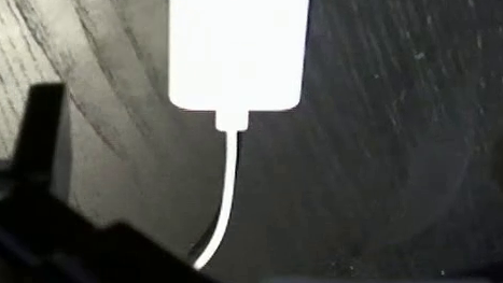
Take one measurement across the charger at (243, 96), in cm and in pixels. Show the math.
Actual size: about 4.3 cm
Edges: (169, 96), (299, 96)
Size in the image = 299 - 169 = 130 px
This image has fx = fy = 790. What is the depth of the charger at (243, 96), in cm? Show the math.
Distance = focal length * actual size / size in the image = 790 * 4.3 / 130 = 26.1 cm
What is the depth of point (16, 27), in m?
0.28
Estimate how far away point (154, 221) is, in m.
0.31
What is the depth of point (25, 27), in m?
0.28
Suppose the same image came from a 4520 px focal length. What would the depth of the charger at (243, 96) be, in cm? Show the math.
Distance = focal length * actual size / size in the image = 4520 * 4.3 / 130 = 149.5 cm
